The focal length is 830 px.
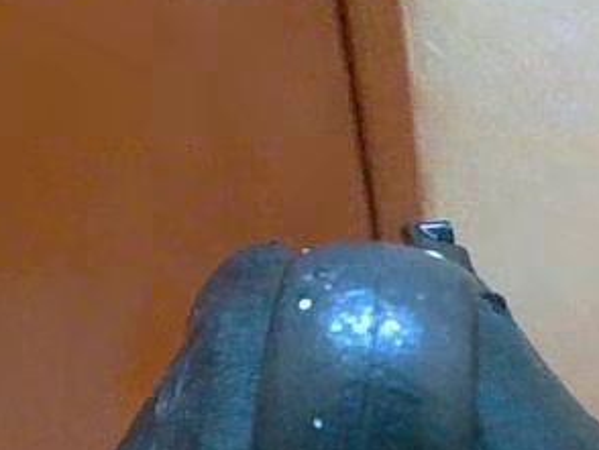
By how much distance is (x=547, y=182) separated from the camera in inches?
21.67

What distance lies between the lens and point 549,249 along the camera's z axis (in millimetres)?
579

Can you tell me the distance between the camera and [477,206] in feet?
1.863

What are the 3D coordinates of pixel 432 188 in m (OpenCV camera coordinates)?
(0.090, -0.025, 0.564)

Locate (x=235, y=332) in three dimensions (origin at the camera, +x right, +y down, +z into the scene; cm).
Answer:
(-0.5, 0.9, 6.9)

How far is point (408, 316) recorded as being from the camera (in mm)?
62

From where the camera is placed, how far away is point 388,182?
1.827 feet

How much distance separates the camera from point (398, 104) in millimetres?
522

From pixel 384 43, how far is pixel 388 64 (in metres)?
0.014

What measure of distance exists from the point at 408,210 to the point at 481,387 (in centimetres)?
50.3

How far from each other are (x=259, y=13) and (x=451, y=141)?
149 millimetres

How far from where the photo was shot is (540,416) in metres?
0.065

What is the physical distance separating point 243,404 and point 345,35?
46.3 cm

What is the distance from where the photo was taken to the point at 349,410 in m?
0.058

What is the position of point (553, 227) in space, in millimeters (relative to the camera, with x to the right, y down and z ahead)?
(173, 1, 569)

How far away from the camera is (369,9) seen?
0.489 meters
